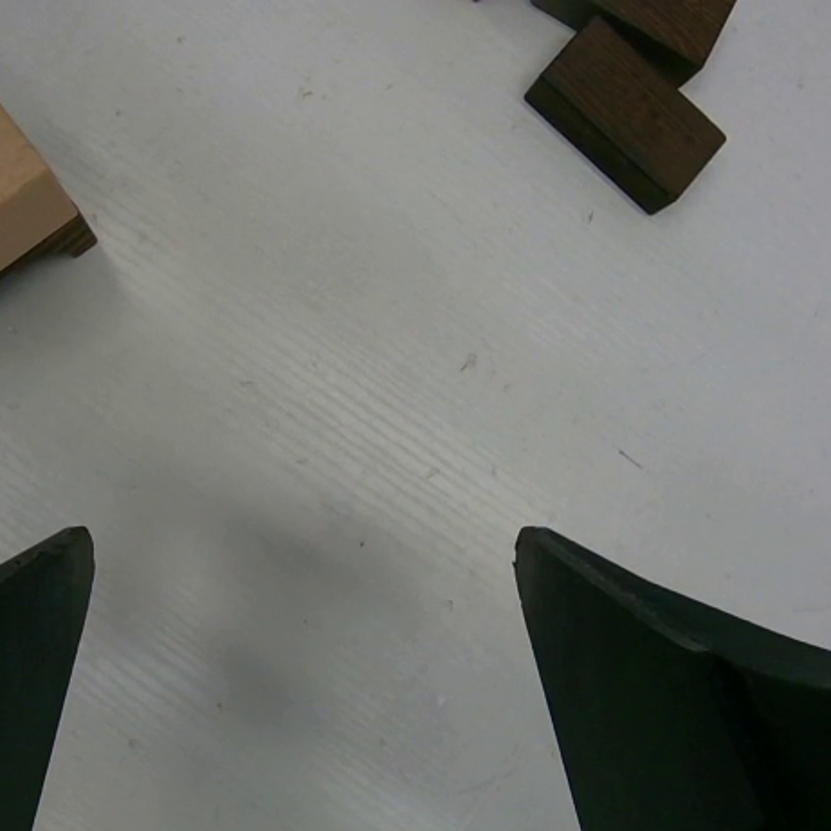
Query: camera to the dark brown block @ <602, 98> distance pls
Answer in a sentence.
Result: Its depth is about 22.2 cm.
Query: What is the longest measurement of the dark brown block @ <602, 98>? Tell me briefly.
Result: Around 5.8 cm, longest side.
